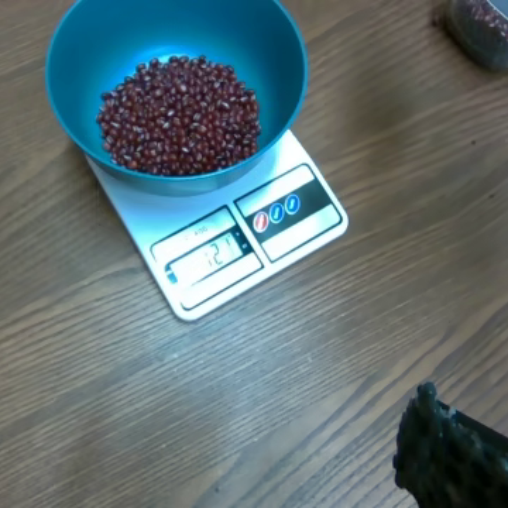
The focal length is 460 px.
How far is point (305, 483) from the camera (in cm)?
31.3
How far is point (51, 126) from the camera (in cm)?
39.7
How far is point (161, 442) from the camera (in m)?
0.320
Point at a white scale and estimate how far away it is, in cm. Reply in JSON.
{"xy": [222, 237], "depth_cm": 34.6}
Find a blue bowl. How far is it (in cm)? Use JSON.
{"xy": [115, 33], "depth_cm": 34.1}
